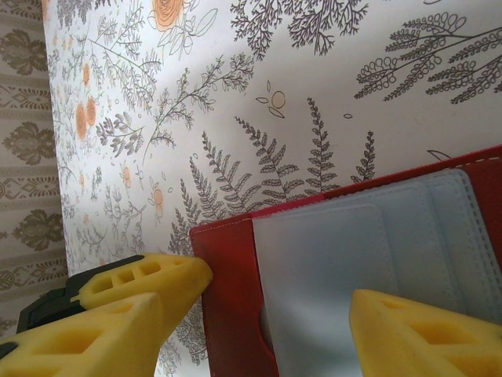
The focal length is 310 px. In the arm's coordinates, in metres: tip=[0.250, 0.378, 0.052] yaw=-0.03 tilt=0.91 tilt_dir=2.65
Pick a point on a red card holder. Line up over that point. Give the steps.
Red card holder: pixel (239, 353)
Where the gripper would land: (307, 284)
Gap right in the picture ≈ -0.050 m
Gap up in the picture ≈ -0.053 m
Picture right, in the arm's axes = (cos(yaw), sin(yaw)) = (cos(-0.03), sin(-0.03)) = (1.000, -0.030)
Picture up, in the arm's axes = (-sin(yaw), cos(yaw)) = (0.030, 1.000)
Move = gap right × picture right + gap up × picture up = -0.050 × (1.000, -0.030) + (-0.053) × (0.030, 1.000) = (-0.052, -0.051) m
Target = tip + move = (0.250, 0.378) + (-0.052, -0.051) = (0.198, 0.327) m
Length of the move = √((-0.052)² + (-0.051)²) = 0.073 m
Lined up before moving (within 0.02 m)? 0.073 ≥ 0.02, so no
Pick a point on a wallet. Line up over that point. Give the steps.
Wallet: pixel (413, 235)
Where the gripper would land: (307, 284)
Gap right in the picture ≈ 0.034 m
Gap up in the picture ≈ 0.022 m
Picture right, in the arm's axes = (cos(yaw), sin(yaw)) = (cos(-0.03), sin(-0.03)) = (1.000, -0.030)
Picture up, in the arm's axes = (-sin(yaw), cos(yaw)) = (0.030, 1.000)
Move = gap right × picture right + gap up × picture up = 0.034 × (1.000, -0.030) + 0.022 × (0.030, 1.000) = (0.035, 0.021) m
Target = tip + move = (0.250, 0.378) + (0.035, 0.021) = (0.285, 0.399) m
Length of the move = √(0.035² + 0.021²) = 0.041 m
Lined up before moving (within 0.02 m)? 0.041 ≥ 0.02, so no
